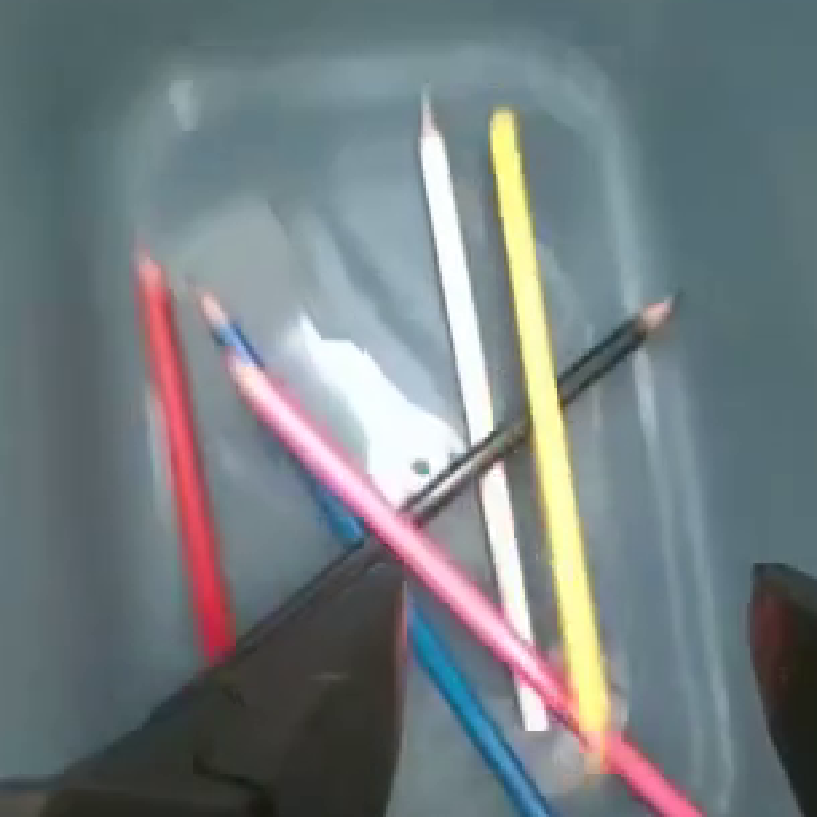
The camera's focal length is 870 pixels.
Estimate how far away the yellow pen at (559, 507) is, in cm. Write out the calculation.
True size ≈ 17.8 cm
Edges: (497, 111), (600, 762)
Apparent size = √((600 - 497)² + (762 - 111)²) = 659 px
Depth = focal length × true size / apparent size = 870 × 17.8 / 659 = 23.5 cm
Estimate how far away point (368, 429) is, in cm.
23.3
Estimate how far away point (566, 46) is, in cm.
24.1
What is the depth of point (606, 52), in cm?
23.6
